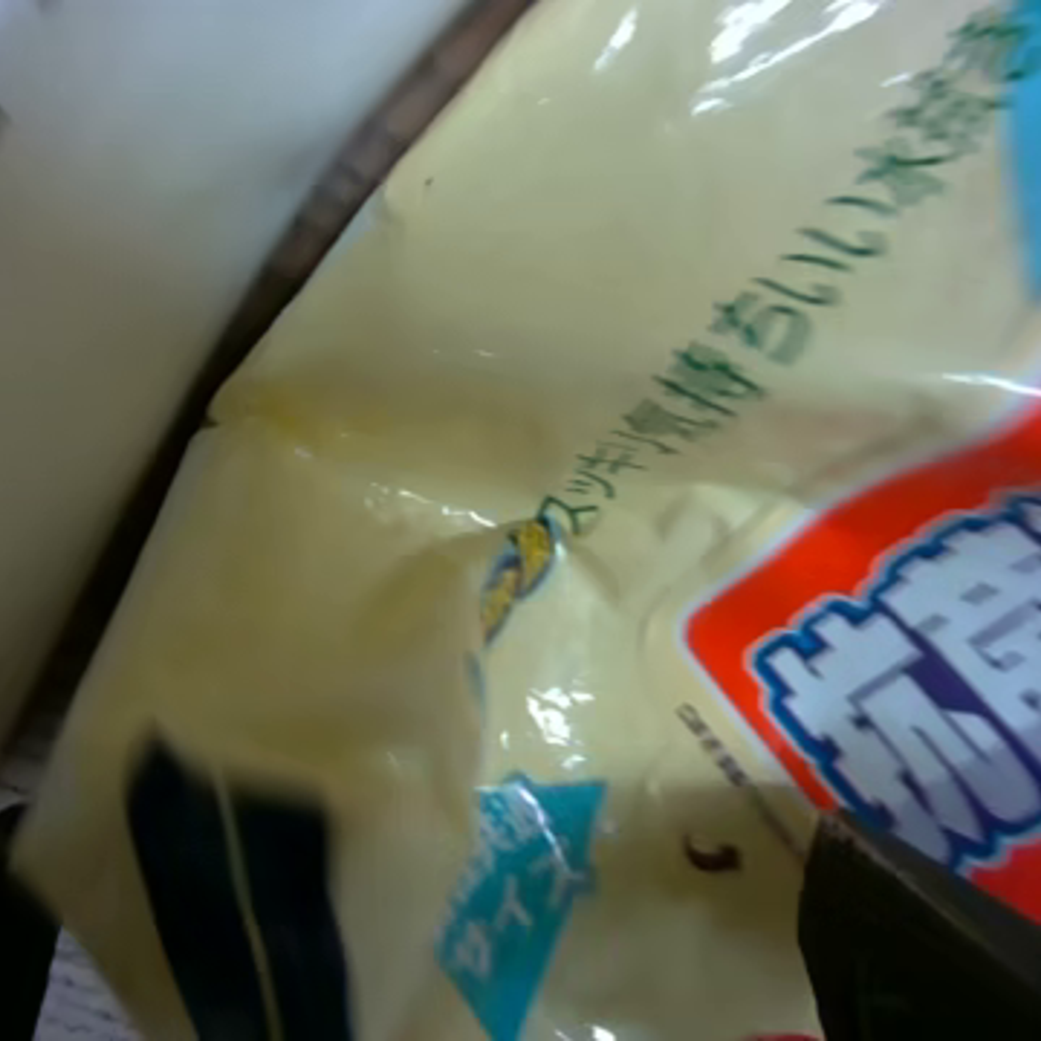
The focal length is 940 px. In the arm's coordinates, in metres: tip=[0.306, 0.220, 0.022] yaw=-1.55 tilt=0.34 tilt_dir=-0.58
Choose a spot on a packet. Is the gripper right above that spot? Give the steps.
Packet: pixel (764, 487)
Going straight down, the gripper lands at: (423, 860)
Gap right in the image ≈ 0.033 m
Gap up in the image ≈ 0.037 m
Image right, in the arm's axes = (cos(yaw), sin(yaw)) = (cos(-1.55), sin(-1.55)) = (0.021, -1.000)
Image up, in the arm's axes = (-sin(yaw), cos(yaw)) = (1.000, 0.021)
Move = gap right · image right + gap up · image up = 0.033 · (0.021, -1.000) + 0.037 · (1.000, 0.021) = (0.038, -0.032) m
New position = tip + move = (0.306, 0.220) + (0.038, -0.032) = (0.344, 0.188) m
Length of the move = √(0.038² + (-0.032)²) = 0.050 m
Lined up (within 0.02 m)? 0.050 ≥ 0.02, so no
